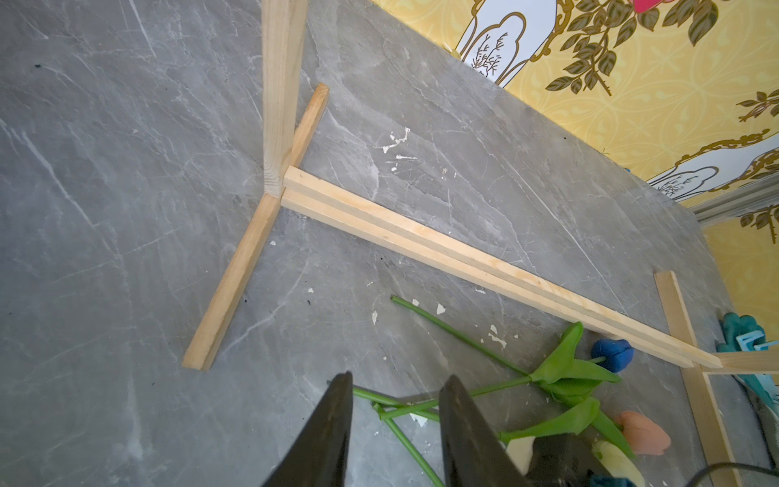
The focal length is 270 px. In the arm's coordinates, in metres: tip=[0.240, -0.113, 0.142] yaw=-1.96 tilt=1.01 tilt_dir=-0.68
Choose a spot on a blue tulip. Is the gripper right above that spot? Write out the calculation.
Blue tulip: pixel (618, 350)
Spot straight below the gripper: (317, 387)
Gap right in the image ≈ 0.323 m
Gap up in the image ≈ 0.032 m
Image right, in the arm's axes = (cos(yaw), sin(yaw)) = (cos(-1.96), sin(-1.96)) = (-0.379, -0.925)
Image up, in the arm's axes = (-sin(yaw), cos(yaw)) = (0.925, -0.379)
Move = gap right × image right + gap up × image up = 0.323 × (-0.379, -0.925) + 0.032 × (0.925, -0.379) = (-0.093, -0.311) m
New position = tip + move = (0.240, -0.113) + (-0.093, -0.311) = (0.147, -0.424) m
Length of the move = √((-0.093)² + (-0.311)²) = 0.325 m
Lined up (within 0.02 m)? 0.325 ≥ 0.02, so no
